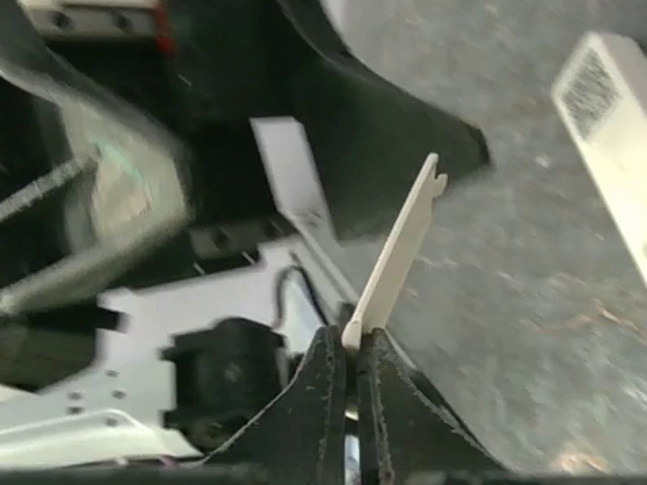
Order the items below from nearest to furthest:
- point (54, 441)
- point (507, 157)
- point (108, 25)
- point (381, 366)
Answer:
point (381, 366), point (108, 25), point (507, 157), point (54, 441)

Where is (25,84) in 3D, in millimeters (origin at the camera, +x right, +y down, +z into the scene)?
(-70, -37, 171)

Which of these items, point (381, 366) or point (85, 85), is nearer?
point (381, 366)

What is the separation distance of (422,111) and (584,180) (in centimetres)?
13.4

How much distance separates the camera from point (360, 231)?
236 millimetres

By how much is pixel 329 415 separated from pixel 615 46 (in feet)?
0.763

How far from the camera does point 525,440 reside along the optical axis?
34.3 centimetres

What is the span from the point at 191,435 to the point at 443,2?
32.2 cm

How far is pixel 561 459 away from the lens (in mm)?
315

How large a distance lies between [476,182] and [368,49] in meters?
0.227

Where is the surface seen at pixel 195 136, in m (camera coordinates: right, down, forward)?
(-0.043, -0.036, 0.244)

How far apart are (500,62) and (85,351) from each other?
0.259 meters

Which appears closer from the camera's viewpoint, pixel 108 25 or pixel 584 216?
pixel 108 25

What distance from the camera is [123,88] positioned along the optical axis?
9.60 inches

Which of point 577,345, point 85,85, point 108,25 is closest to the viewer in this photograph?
point 85,85

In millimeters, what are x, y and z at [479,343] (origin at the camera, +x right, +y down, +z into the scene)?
(88, 57, 392)

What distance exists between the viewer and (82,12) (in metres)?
0.234

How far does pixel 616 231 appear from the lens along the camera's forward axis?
285mm

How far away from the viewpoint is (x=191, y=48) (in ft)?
0.796

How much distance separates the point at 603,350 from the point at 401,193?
5.24 inches

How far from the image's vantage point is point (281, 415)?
3.79 inches

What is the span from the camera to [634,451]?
269 mm

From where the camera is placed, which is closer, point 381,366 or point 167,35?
point 381,366
